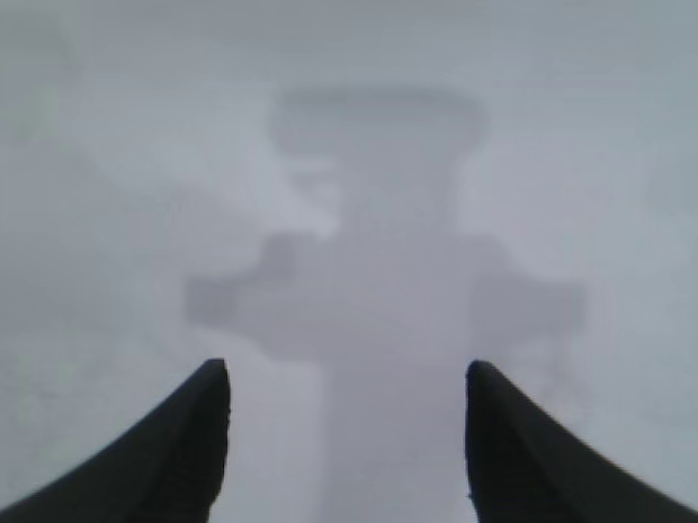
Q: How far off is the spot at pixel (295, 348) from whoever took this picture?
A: The camera is 0.24 m from the spot at pixel (295, 348).
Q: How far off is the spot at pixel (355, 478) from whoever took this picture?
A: The camera is 0.25 m from the spot at pixel (355, 478).
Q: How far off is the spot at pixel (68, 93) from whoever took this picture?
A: The camera is 0.23 m from the spot at pixel (68, 93).
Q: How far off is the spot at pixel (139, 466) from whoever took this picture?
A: The camera is 0.08 m from the spot at pixel (139, 466).
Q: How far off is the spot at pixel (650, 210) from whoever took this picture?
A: The camera is 0.23 m from the spot at pixel (650, 210).
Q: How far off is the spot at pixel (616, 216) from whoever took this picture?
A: The camera is 0.23 m from the spot at pixel (616, 216).
